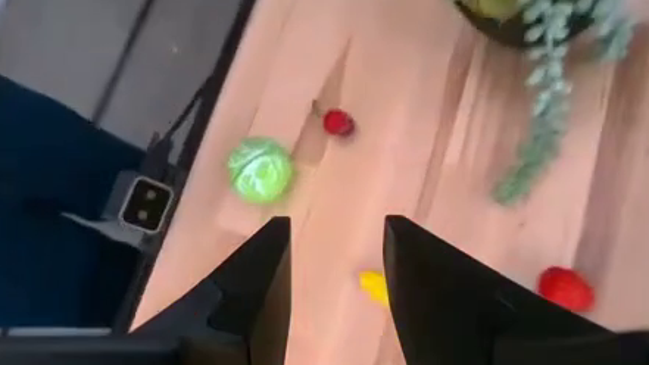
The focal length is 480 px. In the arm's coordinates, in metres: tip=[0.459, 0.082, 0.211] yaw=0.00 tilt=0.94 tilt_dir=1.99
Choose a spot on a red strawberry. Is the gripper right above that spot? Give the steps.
Red strawberry: pixel (564, 287)
Spot straight below the gripper: (497, 329)
Offset right in the picture ≈ 0.039 m
Offset up in the picture ≈ 0.017 m
Picture right, in the arm's axes = (cos(yaw), sin(yaw)) = (cos(0.00), sin(0.00)) = (1.000, 0.000)
Picture up, in the arm's axes = (-sin(yaw), cos(yaw)) = (0.000, 1.000)
Move = offset right × picture right + offset up × picture up = 0.039 × (1.000, 0.000) + 0.017 × (0.000, 1.000) = (0.039, 0.017) m
Goal = tip + move = (0.459, 0.082) + (0.039, 0.017) = (0.498, 0.099) m
Distance to move = √(0.039² + 0.017²) = 0.043 m
Lined up (within 0.02 m)? 0.043 ≥ 0.02, so no
